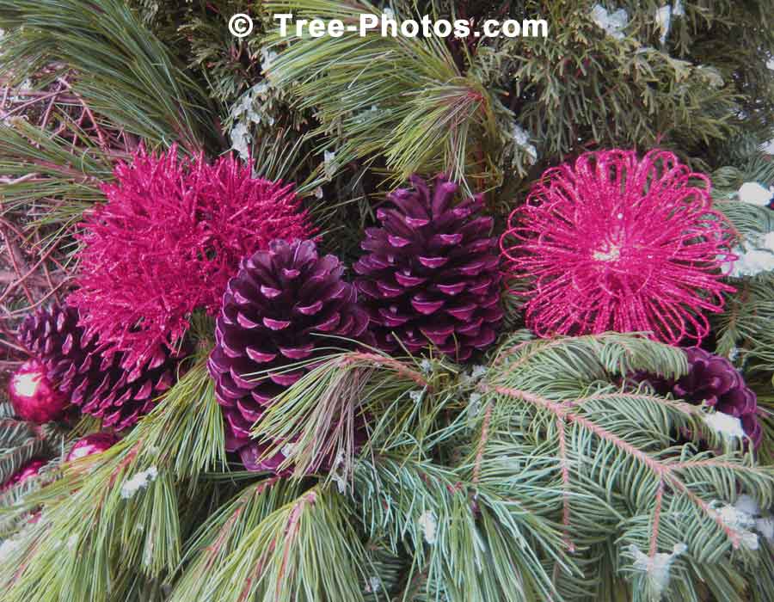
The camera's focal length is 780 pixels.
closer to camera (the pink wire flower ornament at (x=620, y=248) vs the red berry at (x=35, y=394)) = the pink wire flower ornament
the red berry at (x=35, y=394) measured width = 3 centimeters
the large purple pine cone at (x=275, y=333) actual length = 9 centimeters
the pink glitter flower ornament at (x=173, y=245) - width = 10 centimeters
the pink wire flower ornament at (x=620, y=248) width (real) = 10 centimeters
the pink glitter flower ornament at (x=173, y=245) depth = 33 centimeters
